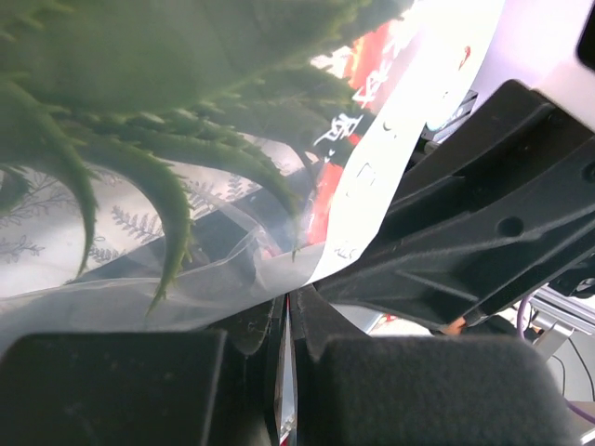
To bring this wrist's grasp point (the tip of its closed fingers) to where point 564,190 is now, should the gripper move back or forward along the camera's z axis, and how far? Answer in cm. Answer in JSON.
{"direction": "back", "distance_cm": 1.9}

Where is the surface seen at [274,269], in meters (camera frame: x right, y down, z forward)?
(-0.004, 0.012, 0.104)

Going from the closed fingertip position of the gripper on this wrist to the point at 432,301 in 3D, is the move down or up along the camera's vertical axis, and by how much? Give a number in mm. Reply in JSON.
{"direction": "down", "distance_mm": 19}

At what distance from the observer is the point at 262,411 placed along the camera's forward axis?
6.2 centimetres

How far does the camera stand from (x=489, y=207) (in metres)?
0.140

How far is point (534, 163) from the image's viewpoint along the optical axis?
141 millimetres

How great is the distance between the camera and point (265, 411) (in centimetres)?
6.3

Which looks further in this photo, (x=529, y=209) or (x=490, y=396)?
(x=529, y=209)

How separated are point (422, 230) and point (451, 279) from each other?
3.4cm

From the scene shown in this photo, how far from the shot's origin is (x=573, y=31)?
1.722ft

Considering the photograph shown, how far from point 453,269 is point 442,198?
0.110ft

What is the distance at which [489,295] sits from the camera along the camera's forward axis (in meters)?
0.161

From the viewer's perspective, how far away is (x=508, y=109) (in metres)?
0.150

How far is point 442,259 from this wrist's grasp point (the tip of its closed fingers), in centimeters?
6.7

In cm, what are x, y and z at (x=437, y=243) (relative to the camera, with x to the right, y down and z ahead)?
(5.7, 0.7, 14.1)

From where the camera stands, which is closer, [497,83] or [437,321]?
[437,321]

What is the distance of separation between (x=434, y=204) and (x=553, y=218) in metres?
0.043

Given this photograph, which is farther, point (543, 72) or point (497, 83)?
point (497, 83)

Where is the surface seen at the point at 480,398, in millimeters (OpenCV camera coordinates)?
(16, 14, 30)

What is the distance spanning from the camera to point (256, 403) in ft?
0.188

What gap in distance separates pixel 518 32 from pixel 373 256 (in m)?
0.614

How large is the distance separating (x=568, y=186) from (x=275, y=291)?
113 millimetres

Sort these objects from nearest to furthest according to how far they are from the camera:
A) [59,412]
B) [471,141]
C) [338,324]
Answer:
[59,412] → [338,324] → [471,141]

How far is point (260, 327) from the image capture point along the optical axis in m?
0.081

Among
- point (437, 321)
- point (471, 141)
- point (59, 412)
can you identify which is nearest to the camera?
point (59, 412)

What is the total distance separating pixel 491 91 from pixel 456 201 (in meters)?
0.584

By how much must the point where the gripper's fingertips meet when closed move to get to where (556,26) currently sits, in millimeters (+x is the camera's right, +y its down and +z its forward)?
(394, -313, 383)
